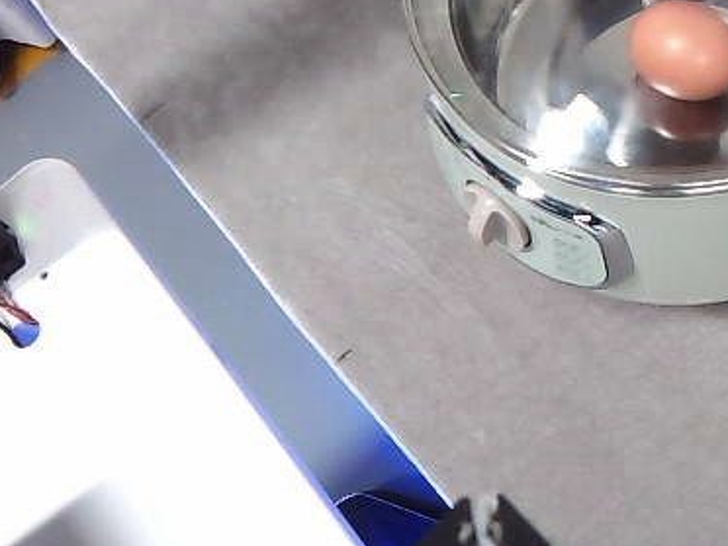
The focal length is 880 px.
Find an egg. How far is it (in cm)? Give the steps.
Location: (687, 49)
Edge pixels: (687, 2), (687, 100)
Size in pixels = 100 - 2 = 98 px
Physical size ≈ 4.5 cm
Depth = focal length · physical size / size in pixels = 880 · 4.5 / 98 = 40.4 cm
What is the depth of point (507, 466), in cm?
45.1
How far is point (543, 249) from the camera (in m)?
0.408
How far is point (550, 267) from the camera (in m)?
0.419
